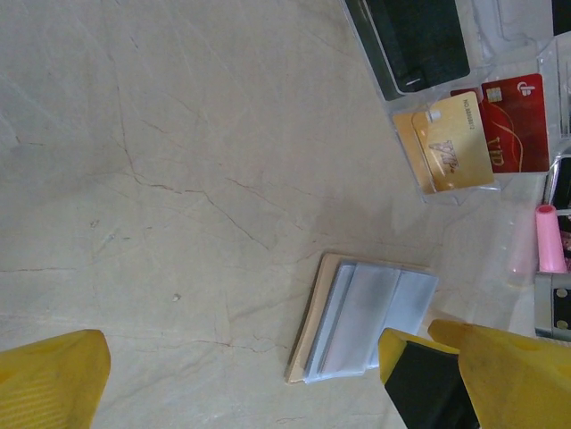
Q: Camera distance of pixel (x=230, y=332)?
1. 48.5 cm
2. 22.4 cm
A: 2. 22.4 cm
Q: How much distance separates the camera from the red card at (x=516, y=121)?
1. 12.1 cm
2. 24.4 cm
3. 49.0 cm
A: 2. 24.4 cm
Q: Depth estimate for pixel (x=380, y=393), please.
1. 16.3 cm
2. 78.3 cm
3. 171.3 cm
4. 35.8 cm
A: 4. 35.8 cm
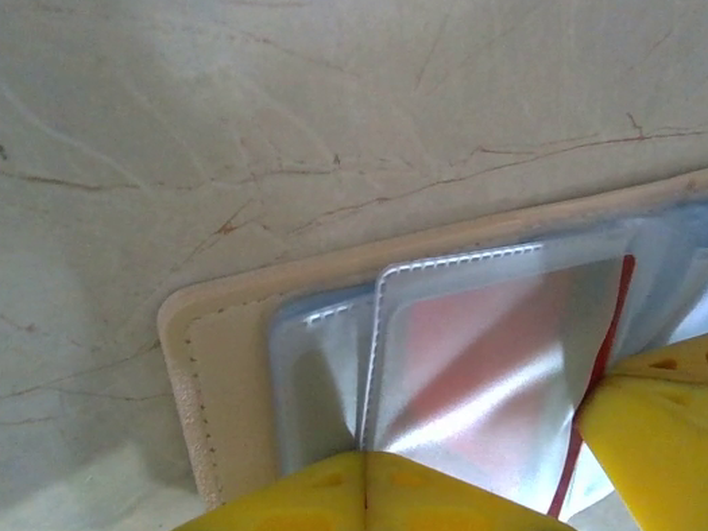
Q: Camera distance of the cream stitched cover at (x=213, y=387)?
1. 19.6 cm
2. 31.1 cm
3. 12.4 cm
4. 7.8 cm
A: 4. 7.8 cm
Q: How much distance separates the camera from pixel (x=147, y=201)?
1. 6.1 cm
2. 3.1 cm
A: 1. 6.1 cm
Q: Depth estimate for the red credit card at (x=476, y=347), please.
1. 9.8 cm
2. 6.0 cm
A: 1. 9.8 cm
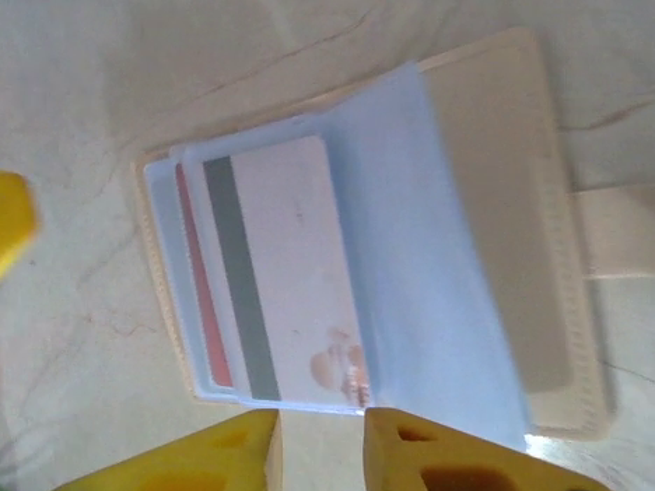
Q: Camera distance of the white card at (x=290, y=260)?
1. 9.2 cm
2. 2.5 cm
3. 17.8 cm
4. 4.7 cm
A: 3. 17.8 cm
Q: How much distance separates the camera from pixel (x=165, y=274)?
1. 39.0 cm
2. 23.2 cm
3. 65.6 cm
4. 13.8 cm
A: 2. 23.2 cm
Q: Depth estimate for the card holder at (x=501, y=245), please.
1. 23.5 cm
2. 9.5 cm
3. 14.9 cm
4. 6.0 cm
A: 3. 14.9 cm
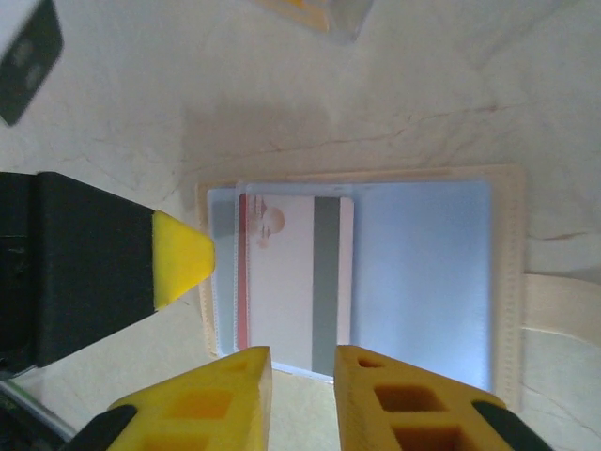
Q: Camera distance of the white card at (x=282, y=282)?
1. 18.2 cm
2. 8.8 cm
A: 1. 18.2 cm
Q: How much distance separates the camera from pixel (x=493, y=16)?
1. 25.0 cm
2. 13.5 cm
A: 2. 13.5 cm
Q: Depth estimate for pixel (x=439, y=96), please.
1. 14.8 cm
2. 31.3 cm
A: 1. 14.8 cm
